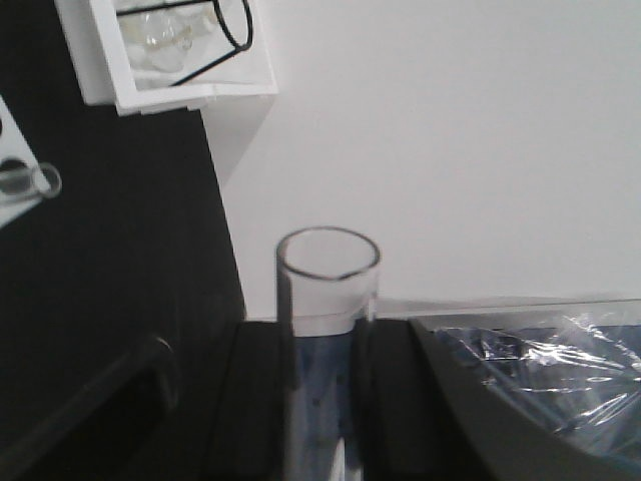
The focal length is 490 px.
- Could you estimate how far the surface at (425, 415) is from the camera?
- 83 mm
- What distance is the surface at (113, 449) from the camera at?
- 464 mm
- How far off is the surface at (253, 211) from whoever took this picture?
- 664 mm
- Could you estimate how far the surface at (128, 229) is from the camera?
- 524 mm
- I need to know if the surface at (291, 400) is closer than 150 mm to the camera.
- yes
